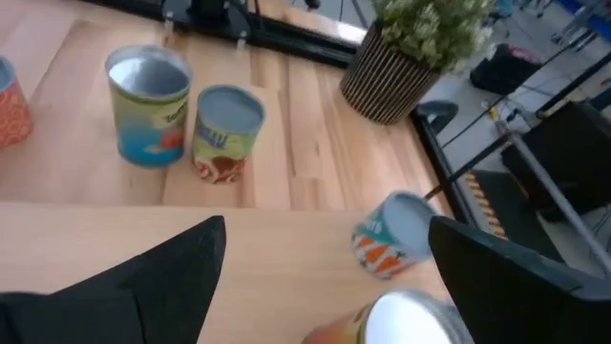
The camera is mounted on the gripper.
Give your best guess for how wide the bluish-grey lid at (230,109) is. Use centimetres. about 6.3 centimetres
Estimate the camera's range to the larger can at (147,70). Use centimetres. about 26.2 centimetres
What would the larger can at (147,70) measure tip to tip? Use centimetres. about 11.3 centimetres
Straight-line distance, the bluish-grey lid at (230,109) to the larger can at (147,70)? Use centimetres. about 7.6 centimetres
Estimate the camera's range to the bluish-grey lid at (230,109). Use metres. about 0.293 metres
